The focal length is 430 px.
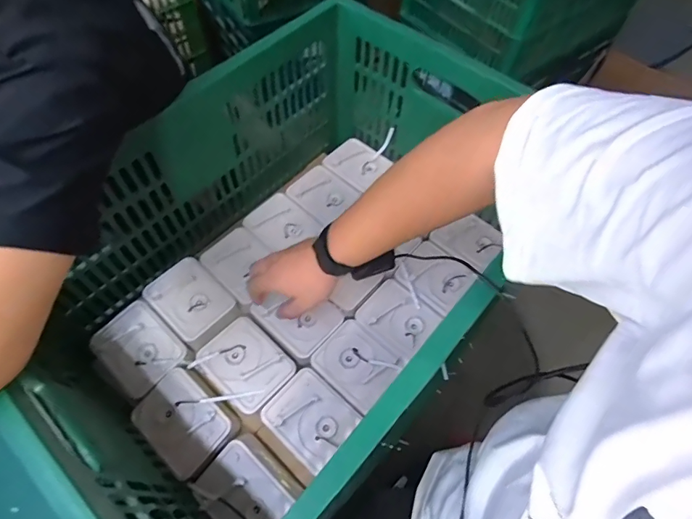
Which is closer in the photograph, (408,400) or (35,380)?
(408,400)

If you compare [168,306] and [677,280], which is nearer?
[677,280]

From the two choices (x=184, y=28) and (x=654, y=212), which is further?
(x=184, y=28)

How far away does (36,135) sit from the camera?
1.179 ft

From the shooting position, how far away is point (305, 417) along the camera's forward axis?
586 millimetres

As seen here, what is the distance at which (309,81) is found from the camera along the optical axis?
729 mm

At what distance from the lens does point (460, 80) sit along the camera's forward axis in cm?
62.0

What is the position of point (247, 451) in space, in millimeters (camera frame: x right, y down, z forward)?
(-127, 248, 552)

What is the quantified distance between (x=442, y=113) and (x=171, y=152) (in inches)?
16.70

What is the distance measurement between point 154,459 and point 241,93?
0.518m

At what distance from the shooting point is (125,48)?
0.420 m

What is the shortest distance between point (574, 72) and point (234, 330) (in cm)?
133.9

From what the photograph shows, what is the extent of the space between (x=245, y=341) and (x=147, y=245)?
21.3 centimetres

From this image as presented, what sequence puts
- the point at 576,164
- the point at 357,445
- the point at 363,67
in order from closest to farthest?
the point at 576,164 < the point at 357,445 < the point at 363,67

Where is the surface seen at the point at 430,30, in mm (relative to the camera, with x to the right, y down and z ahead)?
(257, -697, 1299)

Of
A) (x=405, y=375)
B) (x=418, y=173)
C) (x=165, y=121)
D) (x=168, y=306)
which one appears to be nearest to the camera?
(x=405, y=375)

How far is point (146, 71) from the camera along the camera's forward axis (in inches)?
18.34

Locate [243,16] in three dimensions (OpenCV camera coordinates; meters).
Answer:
(-0.320, -0.758, 1.327)

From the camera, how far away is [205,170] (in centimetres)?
67.8

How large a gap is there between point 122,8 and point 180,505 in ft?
1.779

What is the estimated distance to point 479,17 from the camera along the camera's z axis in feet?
3.745

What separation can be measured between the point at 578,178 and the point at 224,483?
527 millimetres

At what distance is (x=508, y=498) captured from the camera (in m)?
0.395
